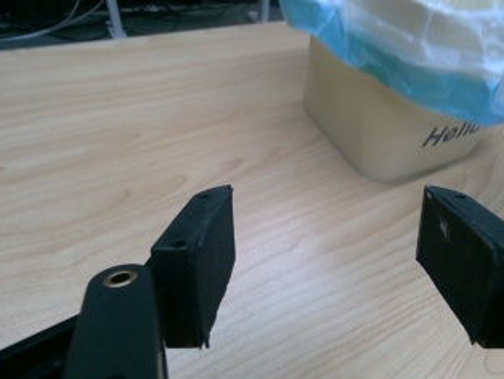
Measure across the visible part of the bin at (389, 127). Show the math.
Physical size ≈ 15.0 cm
Opposite edges: (305, 88), (445, 163)
Apparent size = √((445 - 305)² + (163 - 88)²) = 159 px
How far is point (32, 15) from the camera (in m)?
1.548
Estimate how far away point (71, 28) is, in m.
1.604
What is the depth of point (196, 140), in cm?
30.7
